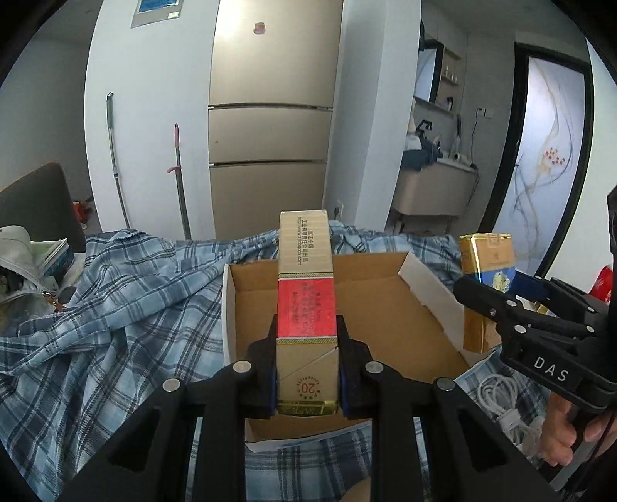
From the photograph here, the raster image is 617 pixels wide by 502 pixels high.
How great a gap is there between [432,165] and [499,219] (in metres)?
0.88

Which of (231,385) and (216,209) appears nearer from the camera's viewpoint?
(231,385)

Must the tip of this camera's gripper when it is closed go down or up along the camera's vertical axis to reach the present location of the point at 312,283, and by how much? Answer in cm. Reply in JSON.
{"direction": "up", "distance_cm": 2.6}

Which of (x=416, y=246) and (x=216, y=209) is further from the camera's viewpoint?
(x=216, y=209)

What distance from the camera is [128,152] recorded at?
3.403 ft

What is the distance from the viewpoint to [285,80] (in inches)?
29.26

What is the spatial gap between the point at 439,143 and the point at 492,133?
0.51 metres

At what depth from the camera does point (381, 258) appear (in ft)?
0.98

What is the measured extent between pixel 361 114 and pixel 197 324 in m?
1.30

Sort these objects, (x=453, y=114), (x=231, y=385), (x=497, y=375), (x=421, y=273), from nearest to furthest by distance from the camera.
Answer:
1. (x=231, y=385)
2. (x=497, y=375)
3. (x=421, y=273)
4. (x=453, y=114)

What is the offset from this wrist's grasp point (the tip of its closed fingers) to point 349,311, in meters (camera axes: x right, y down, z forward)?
(0.046, 0.022, 0.129)

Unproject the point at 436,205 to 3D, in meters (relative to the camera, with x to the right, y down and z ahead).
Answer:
(0.897, -0.385, 1.456)

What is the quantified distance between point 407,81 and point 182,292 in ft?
4.50

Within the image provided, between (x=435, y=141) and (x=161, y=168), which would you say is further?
(x=435, y=141)

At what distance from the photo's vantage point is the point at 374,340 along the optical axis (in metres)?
0.23

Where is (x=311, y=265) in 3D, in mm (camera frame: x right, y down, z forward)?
(1, 2, 97)

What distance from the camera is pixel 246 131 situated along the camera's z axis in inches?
32.71

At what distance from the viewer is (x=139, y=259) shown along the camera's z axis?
27.4cm

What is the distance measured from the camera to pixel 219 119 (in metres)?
0.77

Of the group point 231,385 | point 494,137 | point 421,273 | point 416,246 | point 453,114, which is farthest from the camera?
point 453,114

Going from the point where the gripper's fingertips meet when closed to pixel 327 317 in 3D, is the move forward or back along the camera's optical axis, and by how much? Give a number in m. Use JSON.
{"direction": "back", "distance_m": 0.044}

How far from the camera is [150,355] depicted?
0.562ft

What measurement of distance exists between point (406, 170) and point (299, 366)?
1462 millimetres

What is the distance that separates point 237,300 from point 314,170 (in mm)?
895

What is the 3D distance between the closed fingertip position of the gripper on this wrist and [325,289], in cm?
4.6

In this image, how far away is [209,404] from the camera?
0.180 ft

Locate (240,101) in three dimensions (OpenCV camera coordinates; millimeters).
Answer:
(-267, -619, 746)
